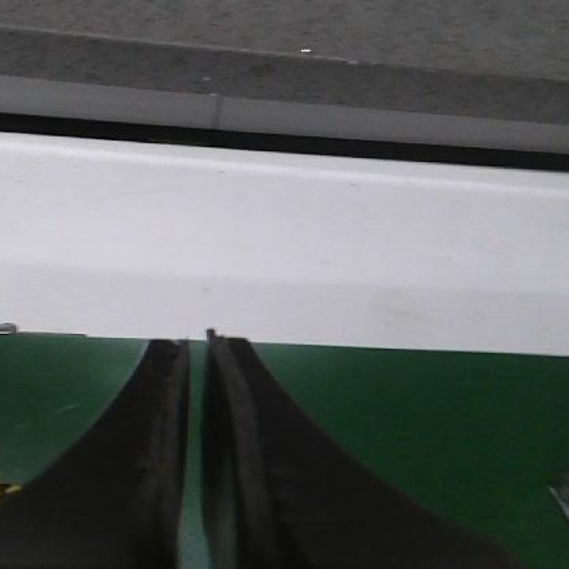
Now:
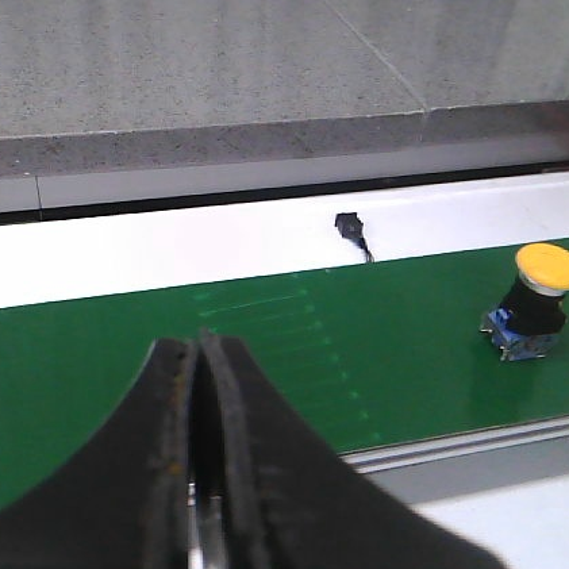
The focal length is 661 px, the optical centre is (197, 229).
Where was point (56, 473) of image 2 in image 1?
on the gripper
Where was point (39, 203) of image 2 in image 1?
[215, 123]
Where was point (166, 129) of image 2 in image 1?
[427, 69]
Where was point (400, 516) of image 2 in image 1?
on the gripper
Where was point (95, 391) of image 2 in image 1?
hidden
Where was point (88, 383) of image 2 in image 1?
hidden
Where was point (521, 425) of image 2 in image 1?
out of view
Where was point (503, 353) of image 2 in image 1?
out of view
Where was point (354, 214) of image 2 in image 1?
out of view
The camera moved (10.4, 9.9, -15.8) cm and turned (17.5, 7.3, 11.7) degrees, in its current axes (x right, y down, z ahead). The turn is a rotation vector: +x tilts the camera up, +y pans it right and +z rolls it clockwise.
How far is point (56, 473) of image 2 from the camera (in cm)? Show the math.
In image 1: it moves with the camera, so can't triangulate
Depth ≈ 7.1 cm
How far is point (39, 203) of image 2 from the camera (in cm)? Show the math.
In image 1: (215, 123)
Lens distortion: small
Corrected for the turn = (215, 123) rotated by (-17.5, -7.3, -11.7) degrees = (129, 333)
Parallax in y = 333 − 203 = 130 px
Pixels from centre = 333 − 229 = 104 px
Depth = (focal length × move down − pixels from centre × move ahead) / parallax = (661 × 9.9 − 104 × (-15.8)) / 130 = (6543.9 − (-1643.2)) / 130 = 8187.1 / 130 = 63.0 cm
